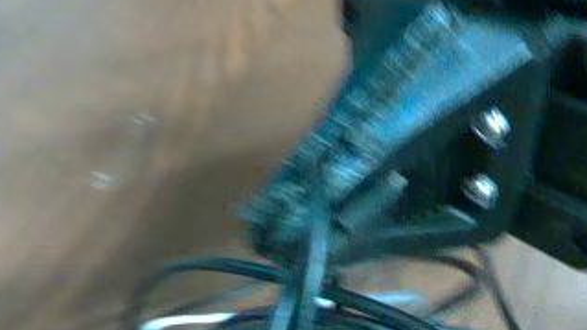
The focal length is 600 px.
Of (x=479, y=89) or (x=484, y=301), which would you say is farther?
(x=484, y=301)

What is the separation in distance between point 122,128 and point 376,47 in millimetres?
343

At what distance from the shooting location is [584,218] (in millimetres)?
168

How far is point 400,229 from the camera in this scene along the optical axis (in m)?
0.163

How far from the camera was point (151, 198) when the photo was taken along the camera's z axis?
42.7 centimetres

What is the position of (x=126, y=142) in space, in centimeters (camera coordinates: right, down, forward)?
(-13.2, -1.7, 45.9)

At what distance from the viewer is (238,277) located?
0.392m

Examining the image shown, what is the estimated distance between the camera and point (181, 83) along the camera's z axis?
1.679ft

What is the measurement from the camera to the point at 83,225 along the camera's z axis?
0.405 meters

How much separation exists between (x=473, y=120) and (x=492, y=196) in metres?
0.025

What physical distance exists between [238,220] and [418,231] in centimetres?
26.8

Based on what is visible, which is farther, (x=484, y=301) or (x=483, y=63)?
(x=484, y=301)

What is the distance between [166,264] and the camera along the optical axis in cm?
39.2

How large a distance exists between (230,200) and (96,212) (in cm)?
9.7

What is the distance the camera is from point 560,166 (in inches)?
6.79

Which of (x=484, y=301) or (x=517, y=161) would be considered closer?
(x=517, y=161)

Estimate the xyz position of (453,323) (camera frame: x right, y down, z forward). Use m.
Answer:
(0.101, 0.101, 0.389)

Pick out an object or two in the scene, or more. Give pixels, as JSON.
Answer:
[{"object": "thin black cable", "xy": [289, 295]}]
